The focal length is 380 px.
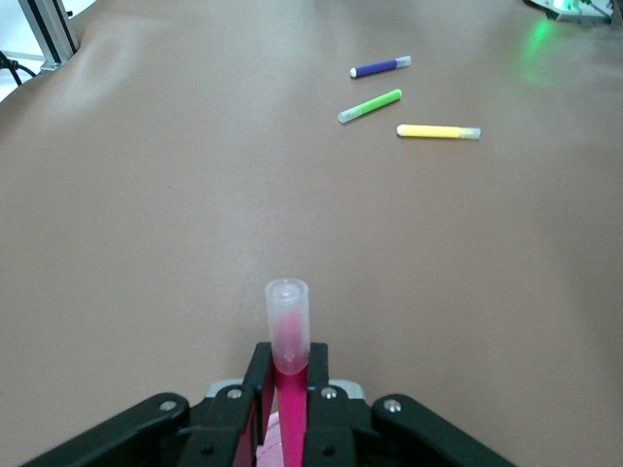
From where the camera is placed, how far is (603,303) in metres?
0.423

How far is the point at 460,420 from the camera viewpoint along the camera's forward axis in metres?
0.332

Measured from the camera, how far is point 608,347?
39.0 centimetres

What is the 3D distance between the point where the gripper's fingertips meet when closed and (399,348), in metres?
0.228

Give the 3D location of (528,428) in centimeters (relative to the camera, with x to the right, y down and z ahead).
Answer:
(19.1, 17.1, 33.4)

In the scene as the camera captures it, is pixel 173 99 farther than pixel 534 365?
Yes

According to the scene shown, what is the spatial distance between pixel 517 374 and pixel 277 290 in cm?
32.4

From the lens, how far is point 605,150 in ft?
1.975

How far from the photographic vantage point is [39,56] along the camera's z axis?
0.584 meters

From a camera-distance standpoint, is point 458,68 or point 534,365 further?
point 458,68

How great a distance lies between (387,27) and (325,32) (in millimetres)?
142

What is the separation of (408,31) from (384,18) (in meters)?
0.065

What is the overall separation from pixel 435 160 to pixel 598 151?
0.286m

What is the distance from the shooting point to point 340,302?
392 millimetres

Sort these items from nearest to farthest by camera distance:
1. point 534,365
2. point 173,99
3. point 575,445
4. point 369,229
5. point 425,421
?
point 425,421
point 575,445
point 534,365
point 369,229
point 173,99

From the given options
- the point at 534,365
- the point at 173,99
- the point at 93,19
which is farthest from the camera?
the point at 93,19

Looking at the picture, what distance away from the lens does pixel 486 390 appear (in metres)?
0.351

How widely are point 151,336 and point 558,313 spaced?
0.423m

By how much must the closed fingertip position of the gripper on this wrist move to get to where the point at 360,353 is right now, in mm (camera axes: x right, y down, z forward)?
(55, 49, 197)

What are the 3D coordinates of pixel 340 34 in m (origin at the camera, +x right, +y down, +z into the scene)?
(0.051, -0.401, 0.740)

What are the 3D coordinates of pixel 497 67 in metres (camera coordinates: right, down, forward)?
(0.357, -0.331, 0.727)

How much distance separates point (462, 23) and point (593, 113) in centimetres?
34.5

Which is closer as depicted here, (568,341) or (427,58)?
(568,341)

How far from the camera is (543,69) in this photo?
0.743 meters

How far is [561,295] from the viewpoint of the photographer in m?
0.424

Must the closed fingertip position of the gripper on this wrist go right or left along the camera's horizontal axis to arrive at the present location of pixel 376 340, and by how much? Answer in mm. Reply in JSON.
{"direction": "right", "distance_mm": 71}

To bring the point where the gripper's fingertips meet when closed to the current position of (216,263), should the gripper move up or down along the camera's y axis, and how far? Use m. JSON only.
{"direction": "up", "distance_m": 0.035}
